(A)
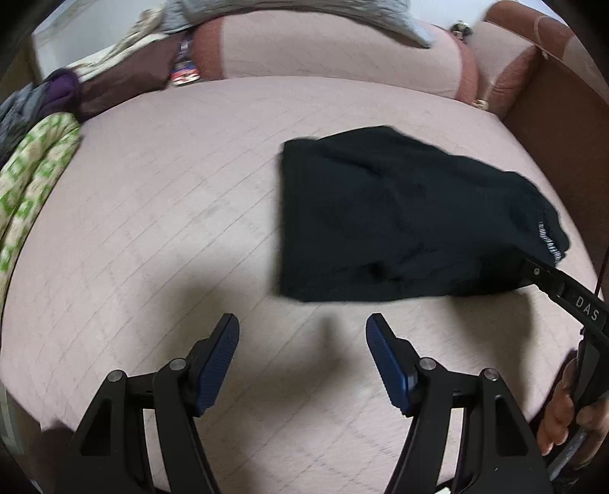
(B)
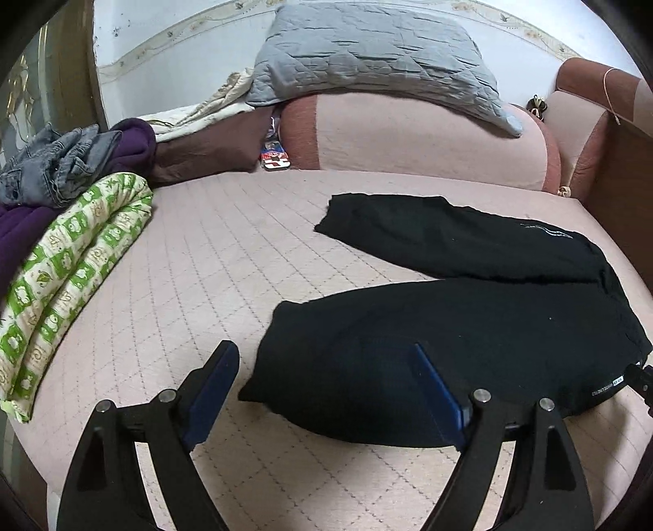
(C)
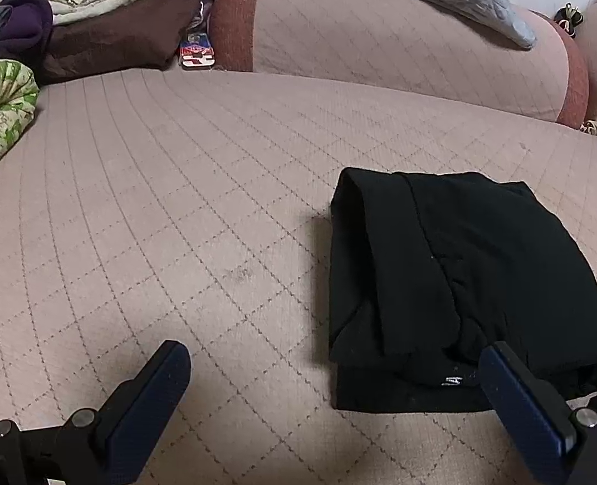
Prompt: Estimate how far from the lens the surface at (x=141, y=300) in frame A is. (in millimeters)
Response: Around 158 mm

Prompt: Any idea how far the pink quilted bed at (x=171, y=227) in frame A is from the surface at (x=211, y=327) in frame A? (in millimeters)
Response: Around 107 mm

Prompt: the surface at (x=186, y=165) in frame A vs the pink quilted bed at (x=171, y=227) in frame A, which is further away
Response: The surface at (x=186, y=165) in frame A

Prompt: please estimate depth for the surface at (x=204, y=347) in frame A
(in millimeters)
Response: Around 85 mm

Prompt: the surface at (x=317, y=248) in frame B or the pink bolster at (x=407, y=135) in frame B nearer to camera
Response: The surface at (x=317, y=248) in frame B

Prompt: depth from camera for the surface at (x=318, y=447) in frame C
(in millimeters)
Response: Around 151 mm

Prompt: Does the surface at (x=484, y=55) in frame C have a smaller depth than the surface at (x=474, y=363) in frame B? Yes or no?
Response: No

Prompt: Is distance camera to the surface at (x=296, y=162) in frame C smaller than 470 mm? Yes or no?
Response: Yes

